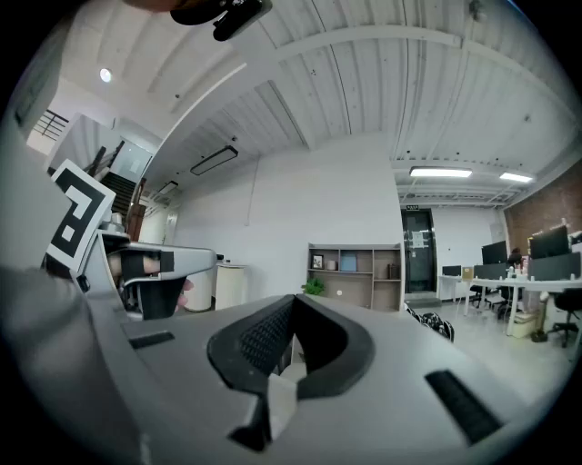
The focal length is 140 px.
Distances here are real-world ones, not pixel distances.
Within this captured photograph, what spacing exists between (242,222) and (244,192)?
0.565m

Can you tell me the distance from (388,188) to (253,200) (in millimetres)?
1852

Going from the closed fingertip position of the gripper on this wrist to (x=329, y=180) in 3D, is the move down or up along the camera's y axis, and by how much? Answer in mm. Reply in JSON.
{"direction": "up", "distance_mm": 650}

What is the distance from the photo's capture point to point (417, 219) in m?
3.067

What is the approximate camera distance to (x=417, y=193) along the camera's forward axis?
101.59 inches

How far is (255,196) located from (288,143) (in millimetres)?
1031

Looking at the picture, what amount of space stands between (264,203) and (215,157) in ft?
3.590

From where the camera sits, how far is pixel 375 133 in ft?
4.926

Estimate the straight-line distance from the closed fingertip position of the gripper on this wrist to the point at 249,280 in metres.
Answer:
1.873

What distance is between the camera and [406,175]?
84.73 inches

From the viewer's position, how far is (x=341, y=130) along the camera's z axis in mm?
1639

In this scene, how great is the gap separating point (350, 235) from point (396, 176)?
2.024m

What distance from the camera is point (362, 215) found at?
1.357 meters

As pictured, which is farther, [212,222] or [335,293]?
[212,222]

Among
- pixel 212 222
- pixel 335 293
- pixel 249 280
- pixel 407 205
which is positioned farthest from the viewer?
pixel 407 205

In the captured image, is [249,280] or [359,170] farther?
[249,280]

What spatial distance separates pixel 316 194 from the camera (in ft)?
5.358

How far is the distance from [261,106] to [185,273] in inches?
81.54

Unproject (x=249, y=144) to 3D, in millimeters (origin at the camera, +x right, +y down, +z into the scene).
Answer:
(-769, -1422, 2045)

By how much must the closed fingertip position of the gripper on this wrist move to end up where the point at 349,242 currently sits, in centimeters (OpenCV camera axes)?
(57.4, 8.9, 124.7)

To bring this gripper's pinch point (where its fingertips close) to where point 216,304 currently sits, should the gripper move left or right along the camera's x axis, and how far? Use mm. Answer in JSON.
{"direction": "left", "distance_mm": 838}

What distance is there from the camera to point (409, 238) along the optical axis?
3090 mm

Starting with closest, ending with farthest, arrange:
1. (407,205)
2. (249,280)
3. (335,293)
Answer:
(335,293), (249,280), (407,205)

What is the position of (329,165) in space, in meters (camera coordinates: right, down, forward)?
(0.451, -0.816, 1.654)

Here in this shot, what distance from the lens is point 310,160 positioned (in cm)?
180.4

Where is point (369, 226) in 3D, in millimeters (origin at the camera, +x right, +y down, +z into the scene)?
(769, -19, 1303)
